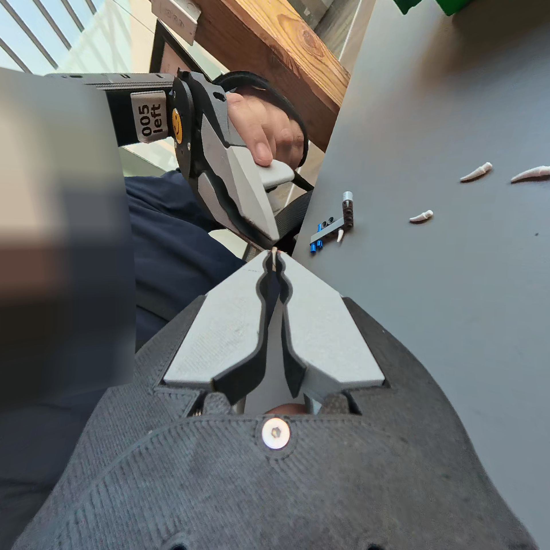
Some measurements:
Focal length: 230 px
Going by depth from the camera, is the small grey beam assembly at pixel (330, 226) the nearer one relative to pixel (498, 143)?
No
How far is the table at pixel (446, 297) located from pixel (11, 42)?
4410 mm
Find the depth of the table at pixel (446, 297).
110 mm
Say whether pixel (514, 196) sits closer to the lens than pixel (125, 65) does.
Yes
Please determine whether pixel (11, 42) is closer to the camera than pixel (527, 260).
No
Find how much deeper pixel (165, 149) is than pixel (439, 419) in this image.
2365 mm
What's the 3D distance the small grey beam assembly at pixel (330, 226) to pixel (439, 419)?
162 mm
